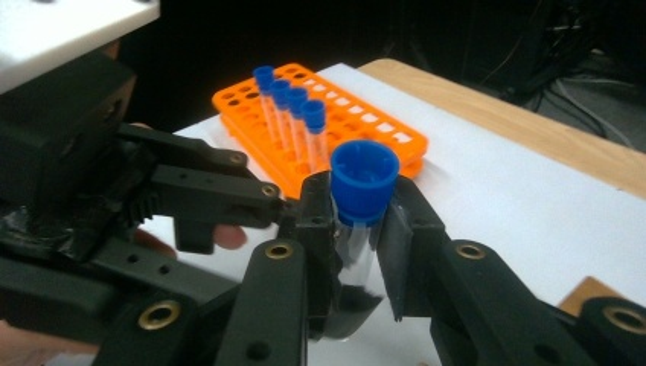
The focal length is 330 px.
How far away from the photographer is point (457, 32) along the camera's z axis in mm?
1356

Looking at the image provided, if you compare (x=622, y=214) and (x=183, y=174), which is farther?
(x=622, y=214)

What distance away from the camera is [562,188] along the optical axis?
0.966 ft

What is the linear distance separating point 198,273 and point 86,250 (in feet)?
0.112

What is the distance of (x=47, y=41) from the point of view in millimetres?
91

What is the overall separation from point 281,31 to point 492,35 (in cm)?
82.6

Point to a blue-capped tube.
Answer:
(358, 221)

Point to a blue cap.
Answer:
(363,182)

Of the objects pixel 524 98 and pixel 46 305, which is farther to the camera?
pixel 524 98

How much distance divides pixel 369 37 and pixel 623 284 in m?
1.399

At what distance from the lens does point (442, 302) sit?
0.070 m

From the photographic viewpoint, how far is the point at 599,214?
0.270 meters

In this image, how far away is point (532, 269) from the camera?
242 mm

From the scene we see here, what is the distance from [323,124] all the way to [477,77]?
1423 mm

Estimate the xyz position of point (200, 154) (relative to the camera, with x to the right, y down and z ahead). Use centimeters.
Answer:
(-5.3, -1.2, 14.5)

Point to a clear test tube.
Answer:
(358, 252)

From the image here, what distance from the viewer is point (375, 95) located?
456mm

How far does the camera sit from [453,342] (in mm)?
65

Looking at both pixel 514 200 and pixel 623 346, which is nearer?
pixel 623 346

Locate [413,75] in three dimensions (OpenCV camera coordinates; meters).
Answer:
(0.146, -0.171, 0.529)
